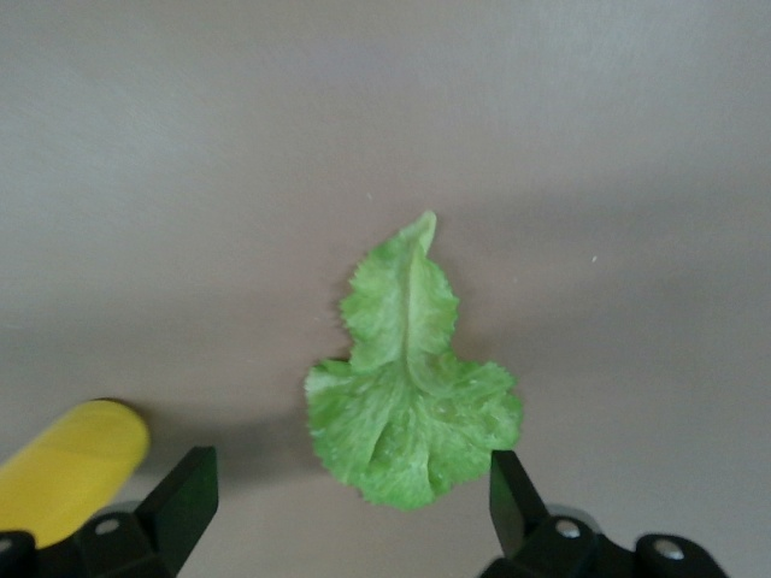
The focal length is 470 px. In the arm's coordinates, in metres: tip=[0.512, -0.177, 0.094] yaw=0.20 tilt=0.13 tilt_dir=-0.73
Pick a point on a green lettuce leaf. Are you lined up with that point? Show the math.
Green lettuce leaf: at (411, 418)
Spot straight below the gripper: (353, 366)
Error right in the picture ~ 0.031 m
Error up in the picture ~ -0.034 m
Picture right, in the arm's axes = (cos(yaw), sin(yaw)) = (cos(0.20), sin(0.20)) = (0.980, 0.199)
Picture up, in the arm's axes = (-sin(yaw), cos(yaw)) = (-0.199, 0.980)
Move = error right * picture right + error up * picture up = 0.031 * (0.980, 0.199) + (-0.034) * (-0.199, 0.980) = (0.037, -0.027) m
Goal = tip + move = (0.512, -0.177) + (0.037, -0.027) = (0.549, -0.204) m
Distance to move = sqrt(0.037**2 + (-0.027)**2) = 0.046 m
Lined up (within 0.02 m)? 0.046 >= 0.02, so no
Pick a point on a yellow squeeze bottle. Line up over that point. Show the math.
Yellow squeeze bottle: at (74, 469)
Spot straight below the gripper: (353, 366)
Error right in the picture ~ -0.125 m
Error up in the picture ~ -0.026 m
Picture right, in the arm's axes = (cos(yaw), sin(yaw)) = (cos(0.20), sin(0.20)) = (0.980, 0.199)
Picture up, in the arm's axes = (-sin(yaw), cos(yaw)) = (-0.199, 0.980)
Move = error right * picture right + error up * picture up = -0.125 * (0.980, 0.199) + (-0.026) * (-0.199, 0.980) = (-0.117, -0.050) m
Goal = tip + move = (0.512, -0.177) + (-0.117, -0.050) = (0.395, -0.227) m
Distance to move = sqrt((-0.117)**2 + (-0.050)**2) = 0.127 m
Lined up to begin with (within 0.02 m)? 0.127 >= 0.02, so no
